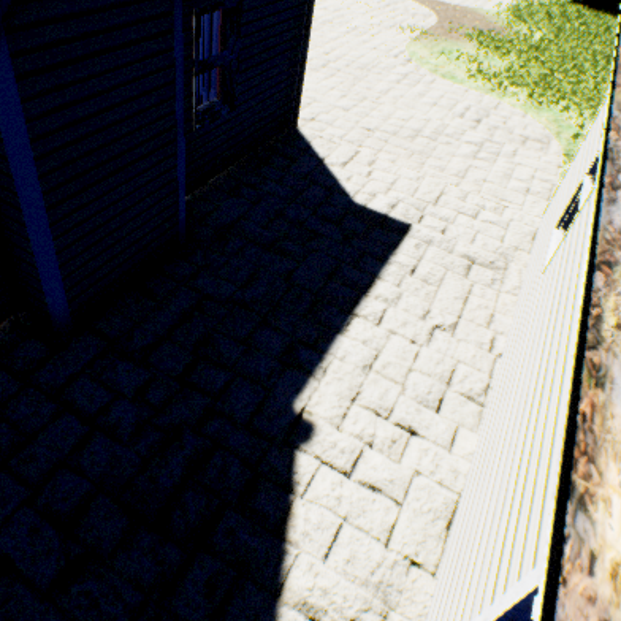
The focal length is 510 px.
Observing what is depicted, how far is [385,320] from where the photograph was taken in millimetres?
6194

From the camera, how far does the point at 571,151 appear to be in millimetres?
10466

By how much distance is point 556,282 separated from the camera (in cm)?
469

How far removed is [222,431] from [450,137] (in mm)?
7935

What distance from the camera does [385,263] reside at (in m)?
6.95

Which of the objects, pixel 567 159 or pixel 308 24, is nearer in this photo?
pixel 308 24

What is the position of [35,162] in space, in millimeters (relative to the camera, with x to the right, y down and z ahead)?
(-2244, -1220, 4018)

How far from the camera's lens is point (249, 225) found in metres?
7.09

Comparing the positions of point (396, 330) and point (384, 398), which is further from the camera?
point (396, 330)

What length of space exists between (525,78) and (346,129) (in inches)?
276

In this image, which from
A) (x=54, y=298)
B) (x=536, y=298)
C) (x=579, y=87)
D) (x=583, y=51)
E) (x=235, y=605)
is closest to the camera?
(x=235, y=605)

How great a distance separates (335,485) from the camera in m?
4.68

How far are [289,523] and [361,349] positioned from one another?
82.3 inches

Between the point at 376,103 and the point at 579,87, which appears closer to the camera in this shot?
the point at 376,103

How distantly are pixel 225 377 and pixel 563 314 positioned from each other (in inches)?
126

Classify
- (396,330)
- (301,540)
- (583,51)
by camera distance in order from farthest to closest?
(583,51) > (396,330) > (301,540)

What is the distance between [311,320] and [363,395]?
112cm

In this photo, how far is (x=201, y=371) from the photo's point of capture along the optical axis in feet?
17.4

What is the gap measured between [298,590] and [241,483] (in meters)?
0.93

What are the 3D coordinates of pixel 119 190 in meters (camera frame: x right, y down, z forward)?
(-1.96, -1.24, 5.08)

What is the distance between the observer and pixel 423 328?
620 cm

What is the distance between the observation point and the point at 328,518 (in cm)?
448

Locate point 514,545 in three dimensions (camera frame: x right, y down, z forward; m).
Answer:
(1.06, 1.21, 2.78)
